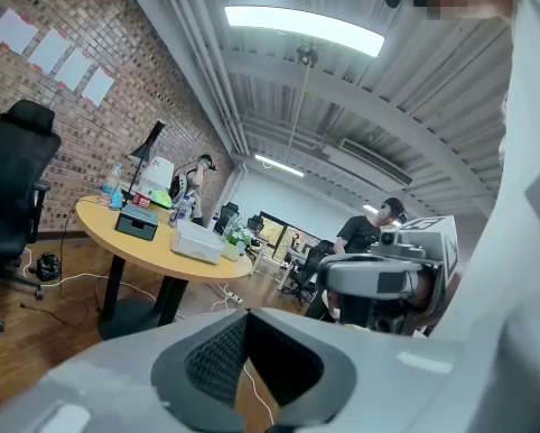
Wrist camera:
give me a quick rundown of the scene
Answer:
It's an indoor workspace with a brick wall, a wood floor and a white corrugated ceiling with long lights. A round-edged wooden table holds boxes, a bottle and other clutter, and there are people in dark caps further back. Part of a gripper shows at the bottom, over a pale surface.
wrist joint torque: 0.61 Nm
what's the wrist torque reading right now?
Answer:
The wrist joint torque reads 0.61 Nm.
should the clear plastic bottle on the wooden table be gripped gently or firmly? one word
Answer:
Gently
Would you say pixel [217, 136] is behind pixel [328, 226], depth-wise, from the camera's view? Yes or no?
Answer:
No.
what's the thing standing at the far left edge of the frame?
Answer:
It's a black office chair.
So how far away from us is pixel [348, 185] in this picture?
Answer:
Estimated at 3.99 metres.
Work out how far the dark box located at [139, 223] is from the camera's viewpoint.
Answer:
I'd estimate 0.50 metres.
